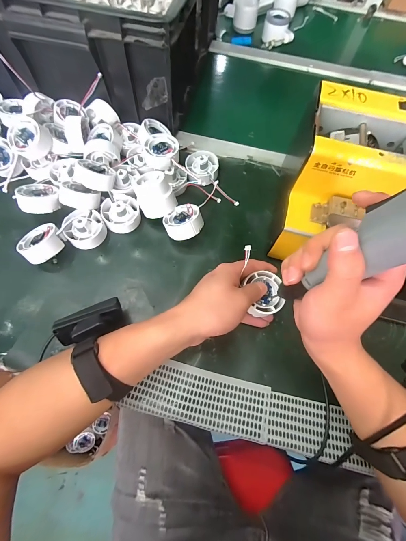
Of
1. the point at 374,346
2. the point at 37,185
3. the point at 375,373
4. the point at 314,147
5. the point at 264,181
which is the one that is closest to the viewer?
the point at 375,373

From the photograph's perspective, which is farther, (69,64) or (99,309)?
(69,64)

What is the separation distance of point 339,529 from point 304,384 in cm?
30.5

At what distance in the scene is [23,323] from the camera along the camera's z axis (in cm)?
31.7

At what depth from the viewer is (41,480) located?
814 millimetres

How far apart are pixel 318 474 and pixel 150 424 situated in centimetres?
30.4

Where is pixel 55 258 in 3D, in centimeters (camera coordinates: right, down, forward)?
(-20.8, -1.7, 35.3)

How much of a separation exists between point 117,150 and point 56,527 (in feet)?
3.701

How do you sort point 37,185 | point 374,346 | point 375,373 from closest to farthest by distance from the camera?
point 375,373
point 374,346
point 37,185

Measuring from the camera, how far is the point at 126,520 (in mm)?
359

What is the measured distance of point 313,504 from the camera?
1.353 ft

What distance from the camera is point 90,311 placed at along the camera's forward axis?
0.910 ft

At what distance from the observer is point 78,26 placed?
0.323 metres

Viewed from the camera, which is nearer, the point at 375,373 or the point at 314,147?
the point at 375,373

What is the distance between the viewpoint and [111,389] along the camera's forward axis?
233 millimetres

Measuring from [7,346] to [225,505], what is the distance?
1.308 feet

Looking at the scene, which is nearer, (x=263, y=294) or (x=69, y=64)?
(x=263, y=294)

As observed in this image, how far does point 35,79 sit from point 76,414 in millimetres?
502

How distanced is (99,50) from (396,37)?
905 mm

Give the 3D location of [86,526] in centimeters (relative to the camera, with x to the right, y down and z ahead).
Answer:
(-38.2, 83.8, 83.3)

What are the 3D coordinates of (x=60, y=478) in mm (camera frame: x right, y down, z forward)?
(-473, 689, 843)

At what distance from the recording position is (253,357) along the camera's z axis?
0.311 metres

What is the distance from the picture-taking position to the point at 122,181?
1.268 ft
